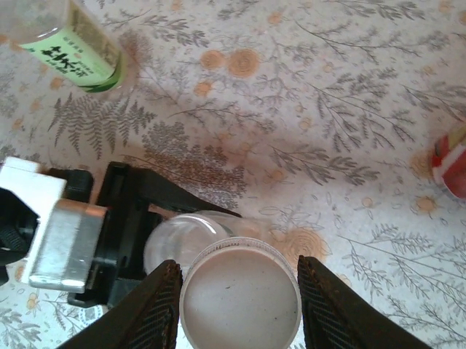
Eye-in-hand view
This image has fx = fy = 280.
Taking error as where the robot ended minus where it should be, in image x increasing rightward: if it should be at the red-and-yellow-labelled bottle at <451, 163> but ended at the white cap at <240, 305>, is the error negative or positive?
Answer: negative
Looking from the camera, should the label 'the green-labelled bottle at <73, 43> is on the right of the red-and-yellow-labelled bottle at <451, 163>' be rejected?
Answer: yes
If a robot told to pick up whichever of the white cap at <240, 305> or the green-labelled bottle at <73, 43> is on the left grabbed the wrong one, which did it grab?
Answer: the white cap
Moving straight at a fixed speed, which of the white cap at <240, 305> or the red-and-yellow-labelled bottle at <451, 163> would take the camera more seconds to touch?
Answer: the red-and-yellow-labelled bottle
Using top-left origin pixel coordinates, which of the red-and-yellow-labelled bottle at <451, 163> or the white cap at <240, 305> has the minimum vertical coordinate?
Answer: the red-and-yellow-labelled bottle
